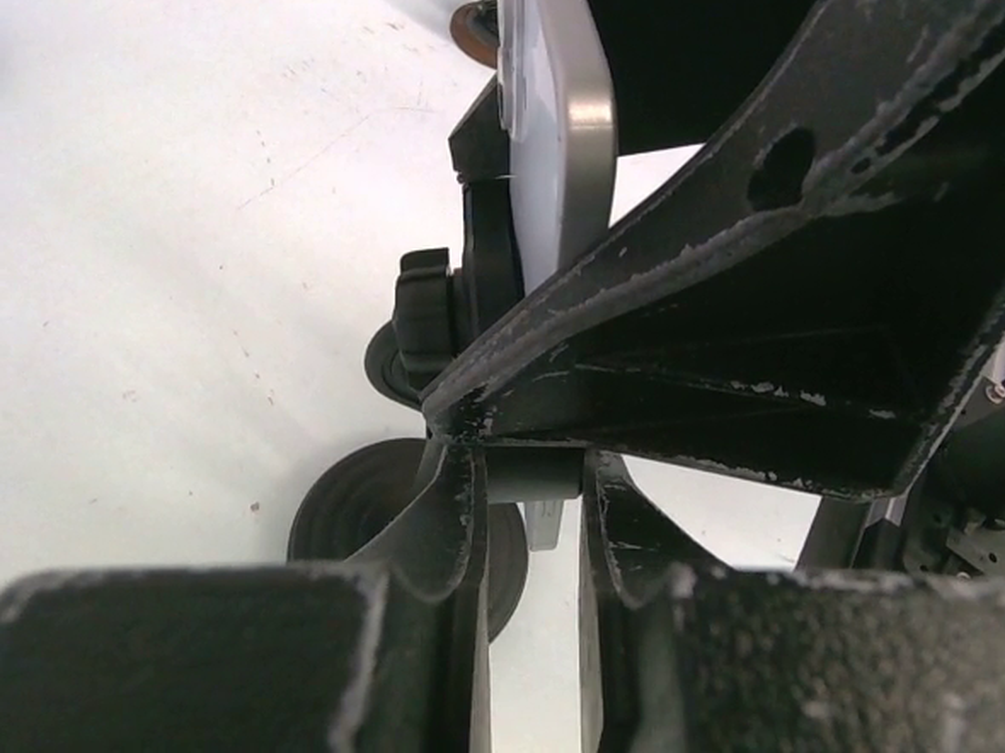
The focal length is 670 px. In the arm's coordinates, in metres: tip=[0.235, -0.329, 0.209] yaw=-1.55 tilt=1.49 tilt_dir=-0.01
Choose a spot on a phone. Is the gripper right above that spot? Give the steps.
Phone: pixel (557, 113)
Where the gripper would land: (542, 428)
Error right in the image ≈ -0.018 m (measured parallel to the ground, though from here the point appears right of the landing spot)
Error up in the image ≈ 0.006 m
Image right, in the arm's axes = (cos(yaw), sin(yaw)) = (cos(-1.55), sin(-1.55)) = (0.021, -1.000)
Image up, in the arm's axes = (-sin(yaw), cos(yaw)) = (1.000, 0.021)
Move = error right * image right + error up * image up = -0.018 * (0.021, -1.000) + 0.006 * (1.000, 0.021) = (0.006, 0.018) m
Goal = tip + move = (0.235, -0.329) + (0.006, 0.018) = (0.241, -0.311) m
Distance to move = sqrt(0.006^2 + 0.018^2) = 0.019 m
Lined up (within 0.02 m)? 0.019 < 0.02, so yes
